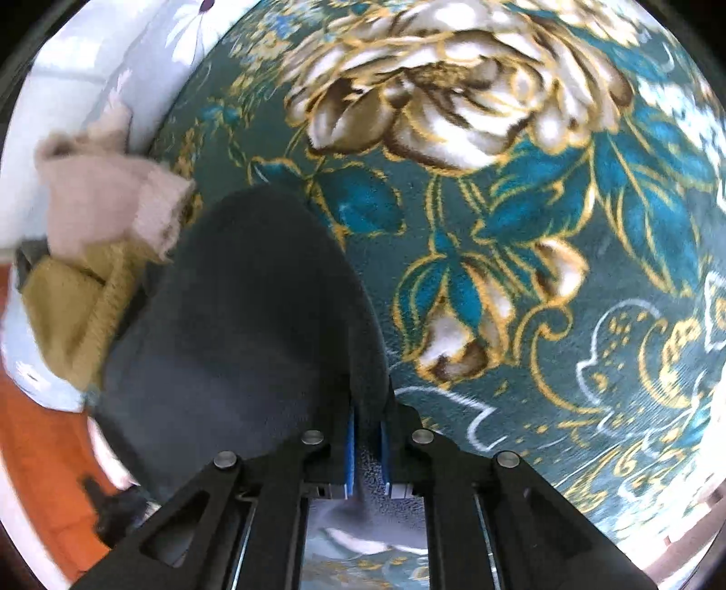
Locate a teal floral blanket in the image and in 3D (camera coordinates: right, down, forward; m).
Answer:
[522,254], at (0.074, -0.026, 0.112)

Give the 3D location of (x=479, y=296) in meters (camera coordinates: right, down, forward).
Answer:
(0.056, -0.007, 0.123)

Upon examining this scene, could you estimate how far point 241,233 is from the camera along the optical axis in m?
0.146

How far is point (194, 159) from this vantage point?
202mm

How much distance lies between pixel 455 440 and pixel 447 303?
76 millimetres

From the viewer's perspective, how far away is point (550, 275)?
10.8 centimetres

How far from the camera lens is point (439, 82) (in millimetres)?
112

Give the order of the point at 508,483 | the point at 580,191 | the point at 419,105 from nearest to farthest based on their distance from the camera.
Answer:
1. the point at 508,483
2. the point at 580,191
3. the point at 419,105

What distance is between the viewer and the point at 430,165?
0.406 feet

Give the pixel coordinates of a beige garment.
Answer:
(104, 199)

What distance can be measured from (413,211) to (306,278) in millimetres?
63

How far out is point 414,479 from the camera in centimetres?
6.4

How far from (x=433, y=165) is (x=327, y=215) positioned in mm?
64

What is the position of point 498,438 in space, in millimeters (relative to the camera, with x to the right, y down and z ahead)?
(74, 68, 126)

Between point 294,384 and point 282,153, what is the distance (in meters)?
0.146

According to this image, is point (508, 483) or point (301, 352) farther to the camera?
point (301, 352)

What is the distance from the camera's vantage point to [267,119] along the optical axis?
16.2 centimetres

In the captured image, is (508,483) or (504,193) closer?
(508,483)

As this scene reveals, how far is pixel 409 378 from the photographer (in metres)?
0.143

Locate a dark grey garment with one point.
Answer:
(235, 326)
